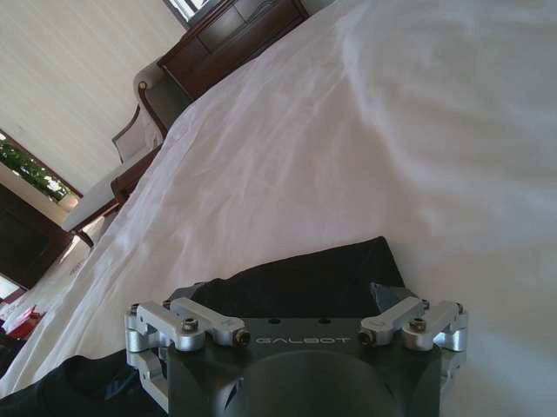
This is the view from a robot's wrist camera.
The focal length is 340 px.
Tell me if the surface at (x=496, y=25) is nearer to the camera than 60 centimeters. yes
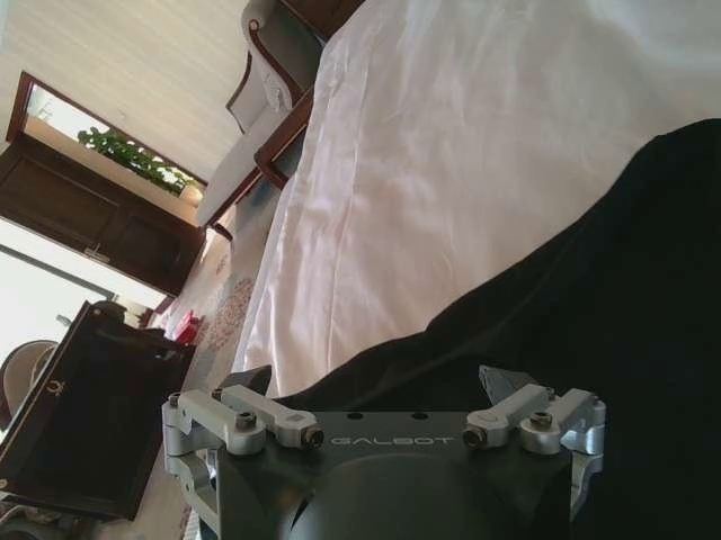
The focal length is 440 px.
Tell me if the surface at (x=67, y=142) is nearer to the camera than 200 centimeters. no
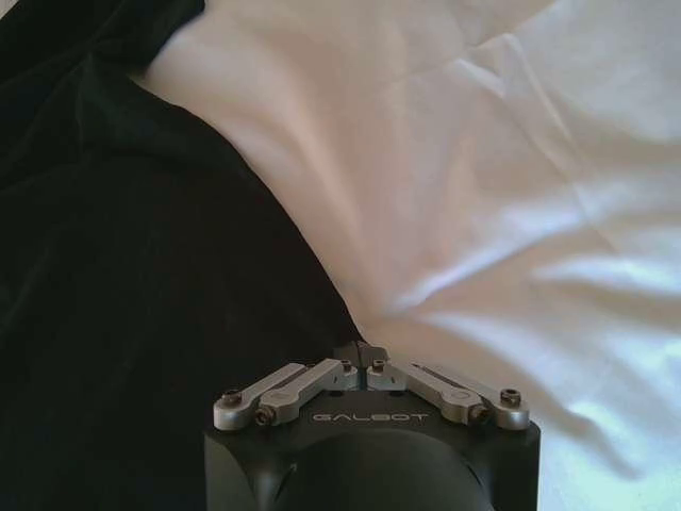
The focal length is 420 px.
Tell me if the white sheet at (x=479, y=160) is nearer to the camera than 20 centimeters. no
